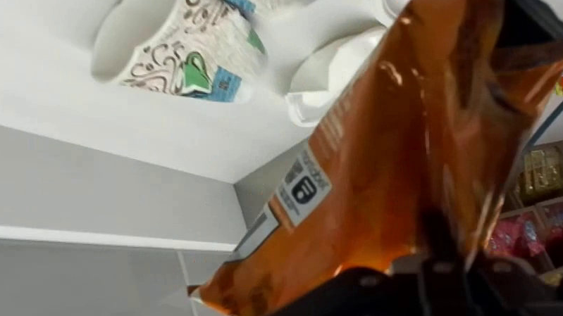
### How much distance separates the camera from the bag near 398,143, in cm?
14.4 cm.

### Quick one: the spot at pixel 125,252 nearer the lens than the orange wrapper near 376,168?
No.

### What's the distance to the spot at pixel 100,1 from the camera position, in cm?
38.7 cm.

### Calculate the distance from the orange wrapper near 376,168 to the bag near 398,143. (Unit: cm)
1.0 cm.

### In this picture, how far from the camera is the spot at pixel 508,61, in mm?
123 mm.

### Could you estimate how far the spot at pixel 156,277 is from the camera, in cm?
57.4 cm.

